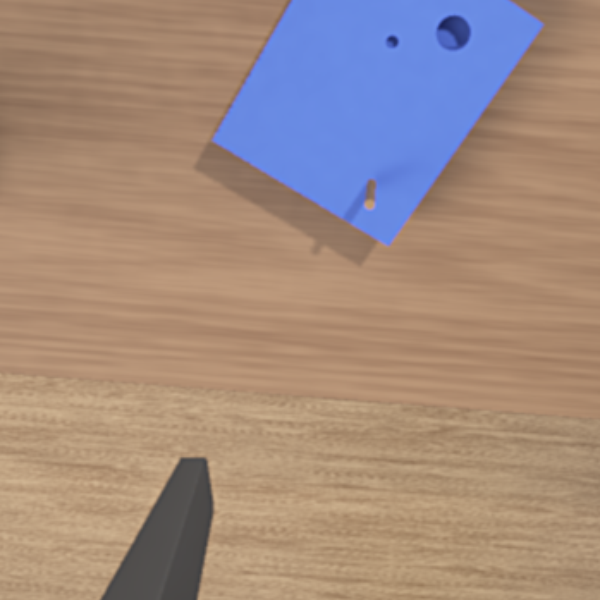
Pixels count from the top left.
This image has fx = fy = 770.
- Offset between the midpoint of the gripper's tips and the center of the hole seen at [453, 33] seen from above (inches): 2.3
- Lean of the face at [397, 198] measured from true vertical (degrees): 90
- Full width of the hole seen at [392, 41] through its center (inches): 0.2
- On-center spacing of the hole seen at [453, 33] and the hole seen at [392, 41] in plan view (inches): 1.0
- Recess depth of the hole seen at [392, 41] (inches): 0.2
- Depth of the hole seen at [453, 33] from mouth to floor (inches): 0.5
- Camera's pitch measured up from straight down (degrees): 27
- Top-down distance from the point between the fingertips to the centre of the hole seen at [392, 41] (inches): 2.0
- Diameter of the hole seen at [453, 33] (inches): 0.6
